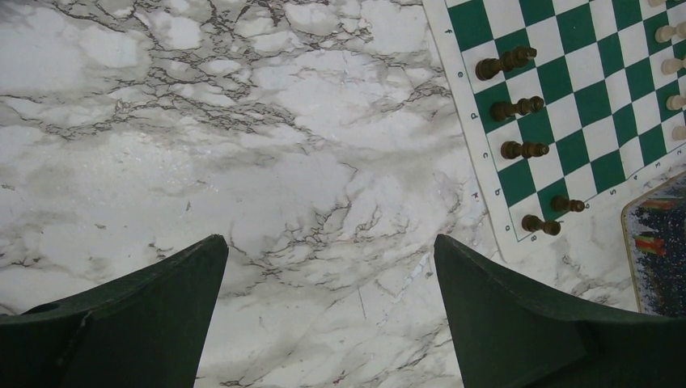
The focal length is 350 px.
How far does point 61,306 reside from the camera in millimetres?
76

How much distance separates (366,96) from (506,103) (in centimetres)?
12.7

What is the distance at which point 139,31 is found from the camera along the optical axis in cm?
22.6

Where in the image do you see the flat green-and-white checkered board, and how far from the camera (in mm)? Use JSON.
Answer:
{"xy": [566, 81], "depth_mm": 335}

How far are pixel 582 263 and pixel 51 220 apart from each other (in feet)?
1.543

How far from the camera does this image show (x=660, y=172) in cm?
39.1

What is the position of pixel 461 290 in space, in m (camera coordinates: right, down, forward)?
(0.038, 0.030, 0.115)

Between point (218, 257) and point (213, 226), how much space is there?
0.123m

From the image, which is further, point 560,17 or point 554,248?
point 554,248

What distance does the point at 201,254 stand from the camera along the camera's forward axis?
121mm

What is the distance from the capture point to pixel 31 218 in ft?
0.717

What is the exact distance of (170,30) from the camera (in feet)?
0.758

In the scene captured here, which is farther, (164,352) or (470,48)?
(470,48)

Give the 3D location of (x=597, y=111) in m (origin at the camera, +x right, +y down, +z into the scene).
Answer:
(0.255, -0.088, 0.351)

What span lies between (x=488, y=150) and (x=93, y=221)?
0.314m

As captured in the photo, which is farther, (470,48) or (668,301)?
(668,301)

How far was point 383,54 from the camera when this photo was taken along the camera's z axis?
0.278 m

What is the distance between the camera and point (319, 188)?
0.900 ft
